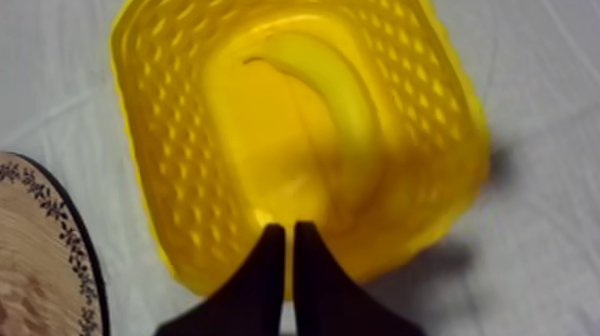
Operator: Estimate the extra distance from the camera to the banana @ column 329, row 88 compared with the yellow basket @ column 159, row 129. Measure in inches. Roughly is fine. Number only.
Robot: 2
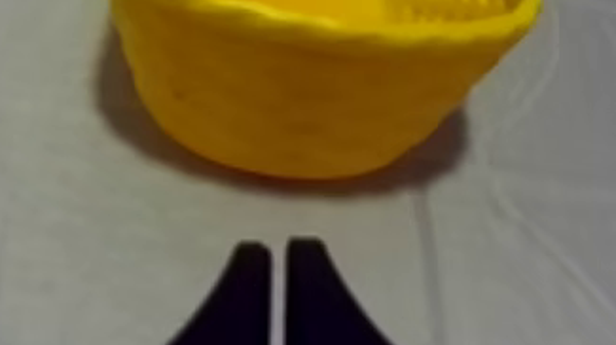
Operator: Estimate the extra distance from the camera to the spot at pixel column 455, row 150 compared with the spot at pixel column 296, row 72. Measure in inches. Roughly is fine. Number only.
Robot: 4
